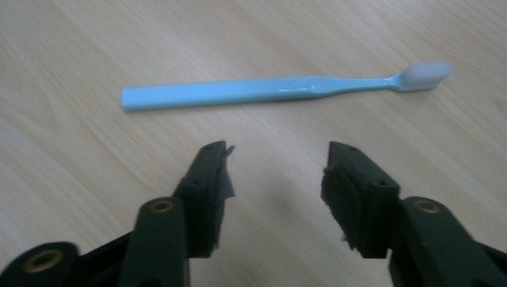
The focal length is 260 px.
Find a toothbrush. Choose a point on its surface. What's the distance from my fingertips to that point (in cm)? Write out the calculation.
Where the fingertips would meet: pixel (273, 158), depth ≈ 11.2 cm
Toothbrush: pixel (281, 90), depth ≈ 15.1 cm
Forward = object depth − fingertip depth = 15.1 − 11.2 = 3.9 cm
Right of the fingertips ≈ 0.8 cm
Down from the fingertips ≈ -3.7 cm
Distance = √(forward² + right² + down²) = √(3.9² + 0.8² + (-3.7)²) = 5.4 cm
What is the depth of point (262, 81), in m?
0.151
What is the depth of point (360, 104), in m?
0.160
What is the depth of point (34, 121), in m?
0.141
